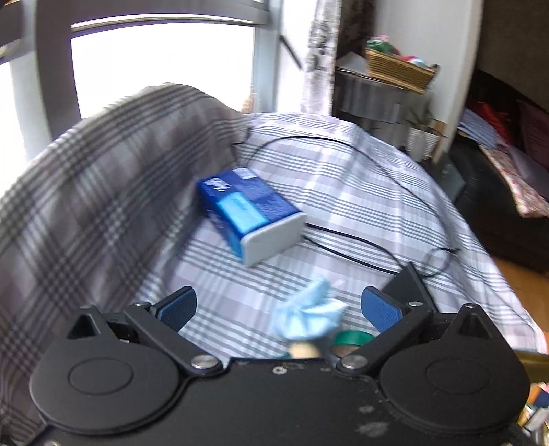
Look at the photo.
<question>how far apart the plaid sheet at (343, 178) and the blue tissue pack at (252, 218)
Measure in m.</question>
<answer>Roughly 0.26 meters in a straight line.</answer>
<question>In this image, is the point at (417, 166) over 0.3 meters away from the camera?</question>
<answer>Yes.</answer>
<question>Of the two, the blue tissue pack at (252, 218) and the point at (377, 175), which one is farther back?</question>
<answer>the point at (377, 175)</answer>
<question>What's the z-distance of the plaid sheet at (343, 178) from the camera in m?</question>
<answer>Around 0.50 meters.</answer>
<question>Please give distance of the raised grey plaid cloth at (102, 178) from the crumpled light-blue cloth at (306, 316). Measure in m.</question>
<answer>Approximately 0.27 meters.</answer>
